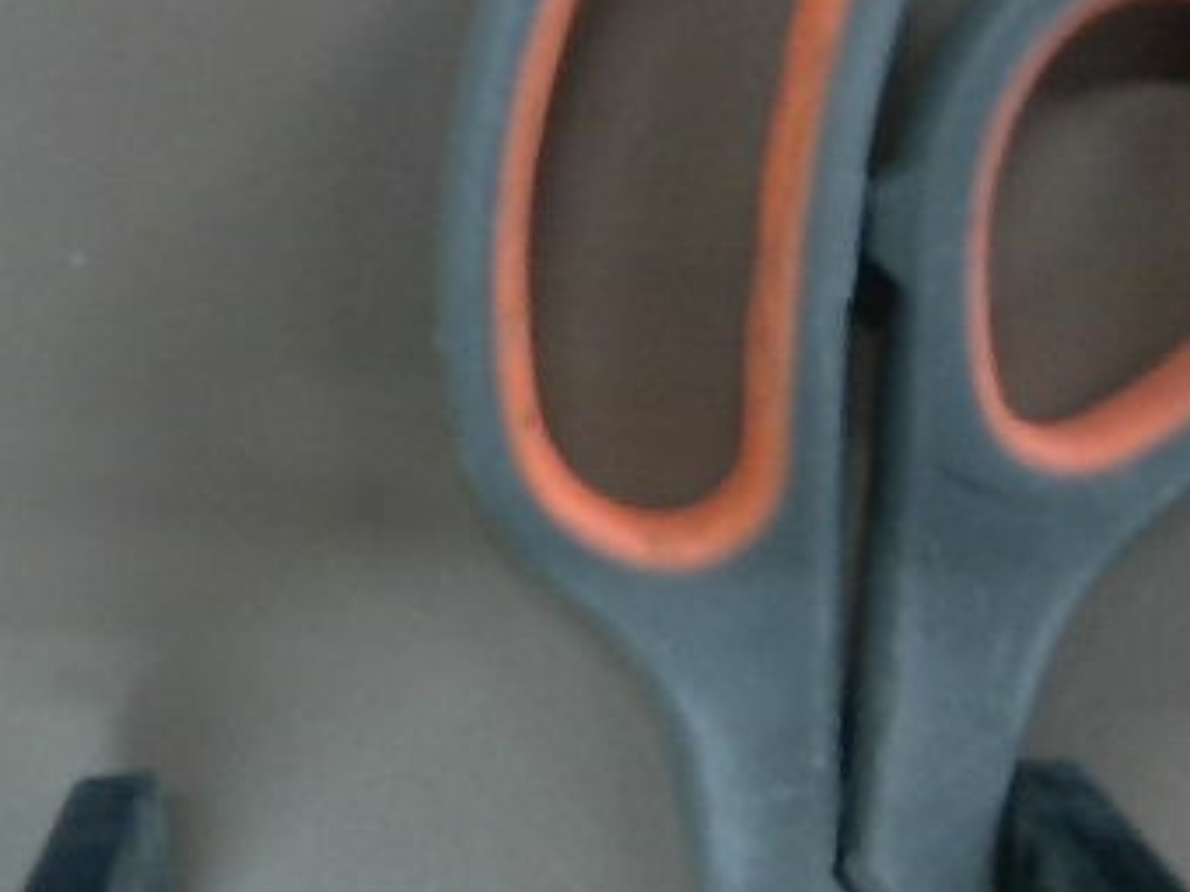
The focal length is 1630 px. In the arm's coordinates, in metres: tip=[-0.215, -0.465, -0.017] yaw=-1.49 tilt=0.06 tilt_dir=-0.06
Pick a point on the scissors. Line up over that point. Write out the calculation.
Scissors: at (785, 641)
Spot straight below the gripper: (568, 831)
Error right in the image: about 0.017 m
Error up in the image: about 0.024 m
Image right, in the arm's axes = (cos(yaw), sin(yaw)) = (cos(-1.49), sin(-1.49)) = (0.081, -0.997)
Image up, in the arm's axes = (-sin(yaw), cos(yaw)) = (0.997, 0.081)
Move = error right * image right + error up * image up = 0.017 * (0.081, -0.997) + 0.024 * (0.997, 0.081) = (0.025, -0.015) m
New position = tip + move = (-0.215, -0.465) + (0.025, -0.015) = (-0.190, -0.480) m
Length of the move = sqrt(0.025^2 + (-0.015)^2) = 0.029 m
Lined up already (within 0.02 m)? 0.029 >= 0.02, so no
